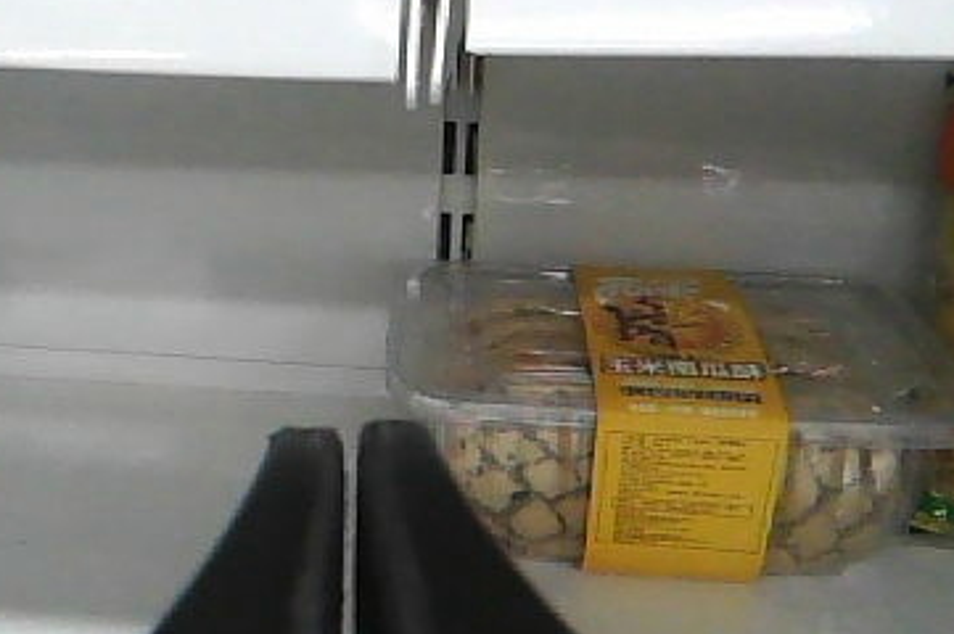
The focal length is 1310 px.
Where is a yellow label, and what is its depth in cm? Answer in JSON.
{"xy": [675, 426], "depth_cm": 51.4}
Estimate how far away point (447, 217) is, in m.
0.67
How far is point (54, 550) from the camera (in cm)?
58.1
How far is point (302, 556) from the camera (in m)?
0.09
